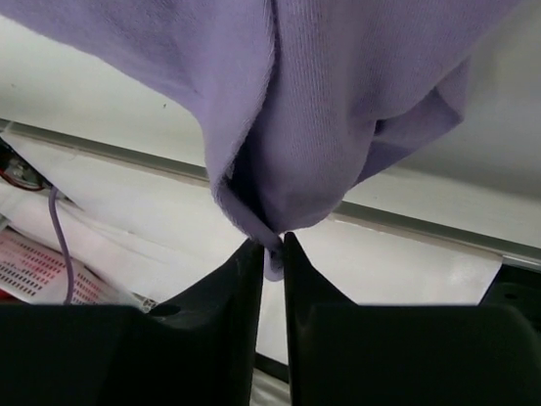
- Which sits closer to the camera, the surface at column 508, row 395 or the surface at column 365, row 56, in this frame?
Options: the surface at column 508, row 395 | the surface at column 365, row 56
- the surface at column 508, row 395
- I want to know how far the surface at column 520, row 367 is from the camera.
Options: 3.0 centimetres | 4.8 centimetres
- 3.0 centimetres
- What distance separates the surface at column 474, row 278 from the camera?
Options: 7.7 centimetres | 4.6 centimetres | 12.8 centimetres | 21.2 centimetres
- 21.2 centimetres
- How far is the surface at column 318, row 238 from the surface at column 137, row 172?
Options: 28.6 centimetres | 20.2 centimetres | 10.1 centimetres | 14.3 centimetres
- 14.3 centimetres
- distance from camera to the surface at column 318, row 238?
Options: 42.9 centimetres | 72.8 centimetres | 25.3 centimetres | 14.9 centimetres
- 25.3 centimetres
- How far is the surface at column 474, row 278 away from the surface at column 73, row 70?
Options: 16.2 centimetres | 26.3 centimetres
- 26.3 centimetres
